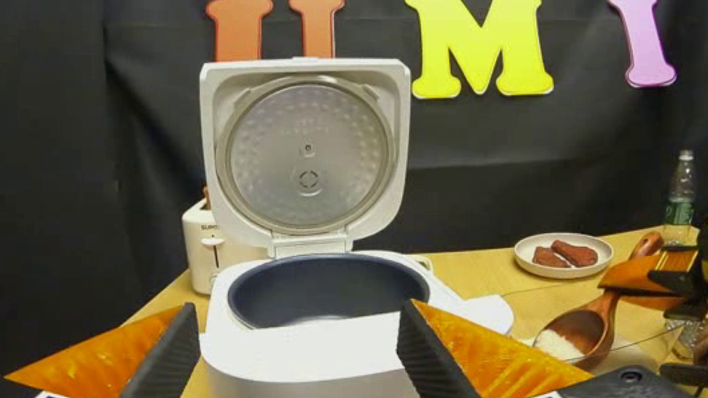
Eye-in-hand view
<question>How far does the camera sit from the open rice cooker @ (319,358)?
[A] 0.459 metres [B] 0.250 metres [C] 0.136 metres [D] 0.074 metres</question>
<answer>[B]</answer>
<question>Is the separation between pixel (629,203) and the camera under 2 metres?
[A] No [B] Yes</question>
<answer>[B]</answer>
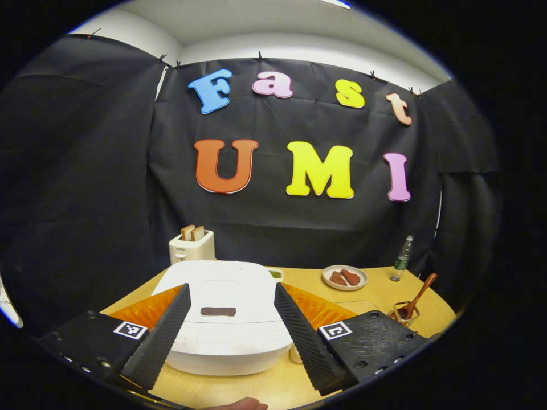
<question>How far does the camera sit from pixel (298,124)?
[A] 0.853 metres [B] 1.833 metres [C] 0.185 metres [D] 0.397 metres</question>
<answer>[A]</answer>
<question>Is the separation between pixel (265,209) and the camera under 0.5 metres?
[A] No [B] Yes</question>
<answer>[A]</answer>
